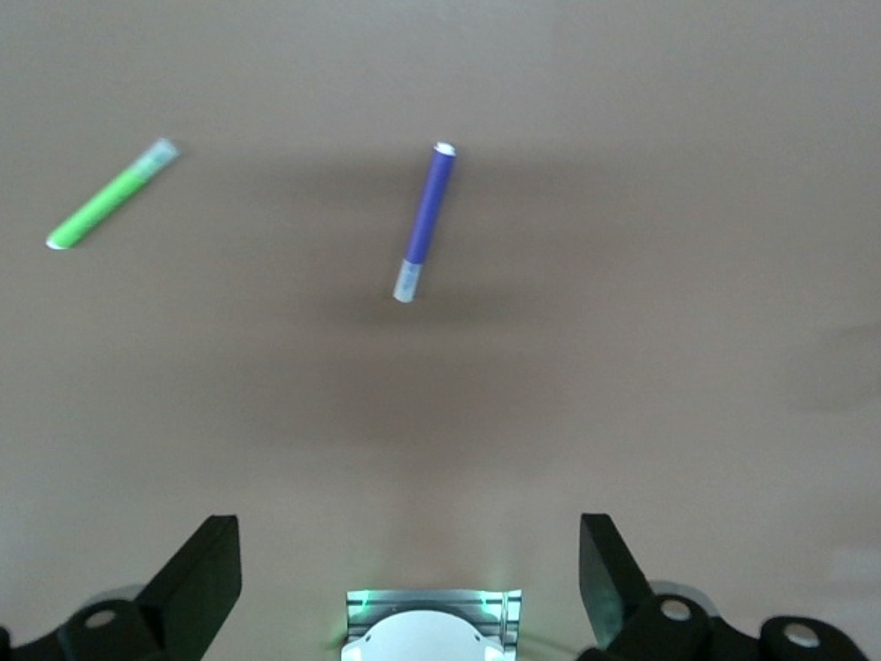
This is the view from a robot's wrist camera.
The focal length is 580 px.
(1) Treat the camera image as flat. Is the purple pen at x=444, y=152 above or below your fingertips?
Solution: above
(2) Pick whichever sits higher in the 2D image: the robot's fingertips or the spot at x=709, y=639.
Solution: the robot's fingertips
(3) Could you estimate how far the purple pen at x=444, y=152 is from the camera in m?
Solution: about 0.431 metres
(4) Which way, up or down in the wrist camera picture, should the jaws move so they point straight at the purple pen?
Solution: up
